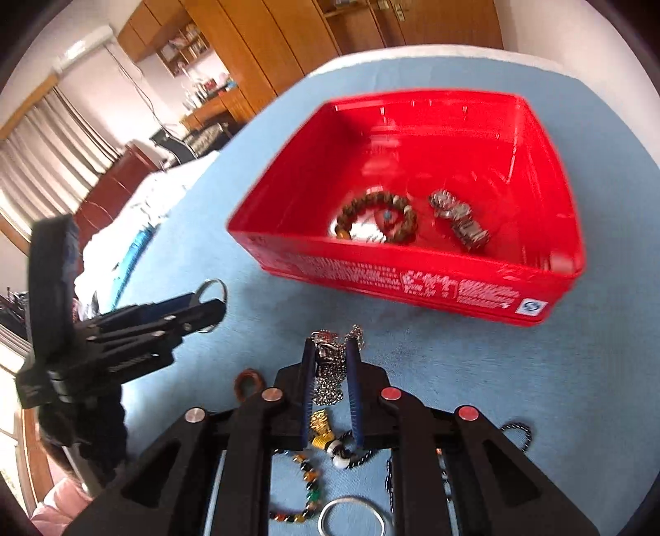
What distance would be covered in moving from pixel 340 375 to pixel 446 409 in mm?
80

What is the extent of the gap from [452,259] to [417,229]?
101 mm

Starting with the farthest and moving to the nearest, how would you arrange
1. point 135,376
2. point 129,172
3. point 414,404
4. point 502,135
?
point 129,172, point 502,135, point 135,376, point 414,404

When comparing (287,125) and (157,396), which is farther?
(287,125)

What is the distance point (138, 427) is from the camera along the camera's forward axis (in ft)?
0.660

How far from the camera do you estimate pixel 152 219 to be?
1.120 metres

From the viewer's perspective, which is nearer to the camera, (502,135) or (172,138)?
(502,135)

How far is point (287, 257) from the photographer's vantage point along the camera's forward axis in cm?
18.5

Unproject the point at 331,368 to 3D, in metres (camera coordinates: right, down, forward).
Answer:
(0.001, 0.040, 0.111)

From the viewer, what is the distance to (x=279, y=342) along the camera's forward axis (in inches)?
7.87

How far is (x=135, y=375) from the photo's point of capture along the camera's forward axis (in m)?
0.098

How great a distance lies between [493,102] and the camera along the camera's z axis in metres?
0.178

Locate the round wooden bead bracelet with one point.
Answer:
(377, 219)

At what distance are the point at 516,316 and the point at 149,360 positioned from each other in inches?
8.54

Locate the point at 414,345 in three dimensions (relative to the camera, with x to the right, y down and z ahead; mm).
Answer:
(57, 44, 161)

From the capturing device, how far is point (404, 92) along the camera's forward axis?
8.71 inches

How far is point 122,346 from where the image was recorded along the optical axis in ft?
0.316

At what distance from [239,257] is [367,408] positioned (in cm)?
24.2

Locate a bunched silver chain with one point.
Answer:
(328, 371)
